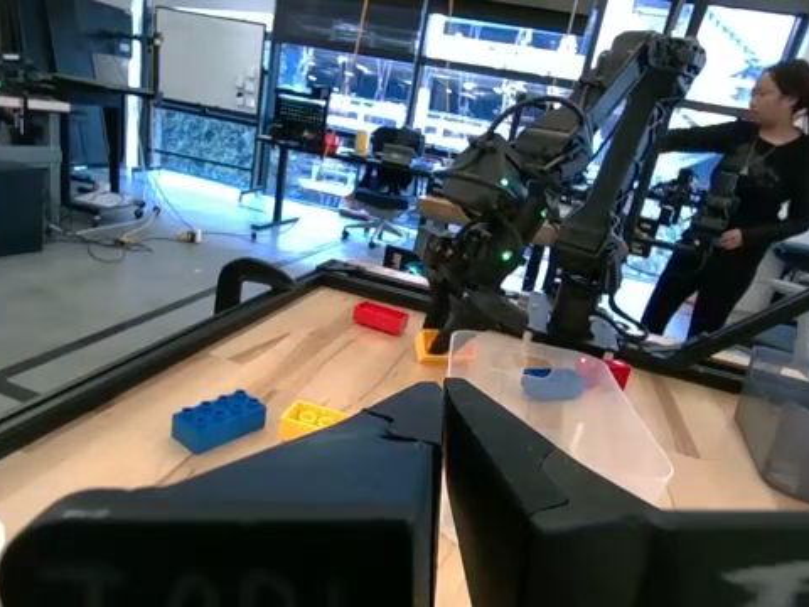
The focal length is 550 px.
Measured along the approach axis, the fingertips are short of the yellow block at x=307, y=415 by 283 mm.
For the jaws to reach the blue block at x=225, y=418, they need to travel 136 mm left, 164 mm down and 262 mm forward.
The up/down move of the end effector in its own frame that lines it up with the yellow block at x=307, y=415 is 173 mm down.
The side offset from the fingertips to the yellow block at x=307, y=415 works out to 77 mm left.
